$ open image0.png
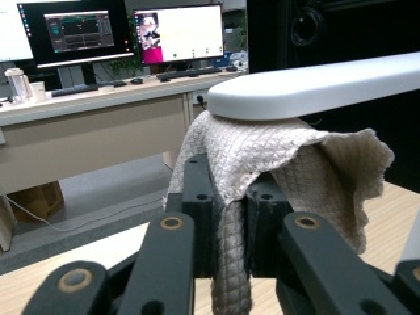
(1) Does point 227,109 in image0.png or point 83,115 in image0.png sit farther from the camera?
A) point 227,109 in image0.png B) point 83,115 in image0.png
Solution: B) point 83,115 in image0.png
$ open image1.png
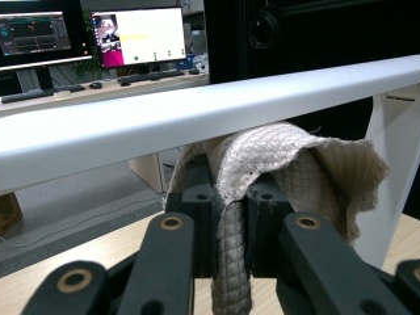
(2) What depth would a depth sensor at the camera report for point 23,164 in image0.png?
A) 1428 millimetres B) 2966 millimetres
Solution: A) 1428 millimetres
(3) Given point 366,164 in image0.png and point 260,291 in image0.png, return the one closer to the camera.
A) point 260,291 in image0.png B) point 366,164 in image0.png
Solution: B) point 366,164 in image0.png
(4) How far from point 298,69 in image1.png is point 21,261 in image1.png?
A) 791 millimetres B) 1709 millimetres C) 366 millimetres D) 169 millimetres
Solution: B) 1709 millimetres
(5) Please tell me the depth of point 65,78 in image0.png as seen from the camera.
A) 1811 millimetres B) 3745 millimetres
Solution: B) 3745 millimetres
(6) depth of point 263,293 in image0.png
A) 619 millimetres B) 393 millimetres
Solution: B) 393 millimetres
